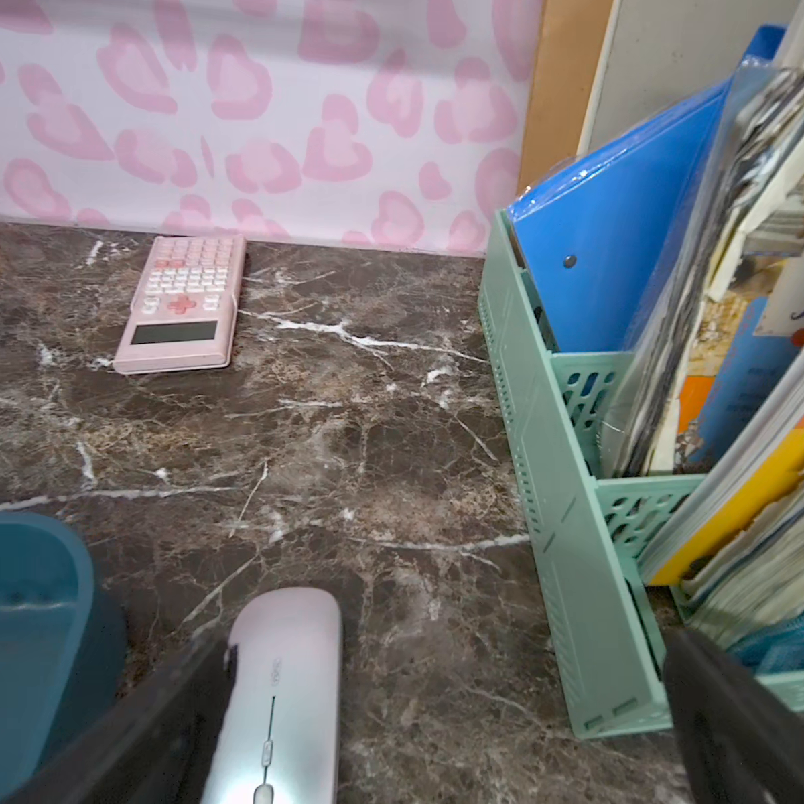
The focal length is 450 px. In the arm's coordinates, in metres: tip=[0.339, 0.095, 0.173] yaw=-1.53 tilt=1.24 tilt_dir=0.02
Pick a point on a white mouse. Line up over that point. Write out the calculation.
White mouse: pixel (279, 735)
Spot straight below the gripper: (421, 779)
Offset right in the picture: about -0.065 m
Offset up in the picture: about 0.011 m
Picture right, in the arm's axes = (cos(yaw), sin(yaw)) = (cos(-1.53), sin(-1.53)) = (0.041, -0.999)
Picture up, in the arm's axes = (-sin(yaw), cos(yaw)) = (0.999, 0.041)
Move = offset right * picture right + offset up * picture up = -0.065 * (0.041, -0.999) + 0.011 * (0.999, 0.041) = (0.008, 0.065) m
New position = tip + move = (0.339, 0.095) + (0.008, 0.065) = (0.347, 0.160) m
Length of the move = sqrt(0.008^2 + 0.065^2) = 0.065 m
Lined up before the move (within 0.02 m)? 0.065 >= 0.02, so no
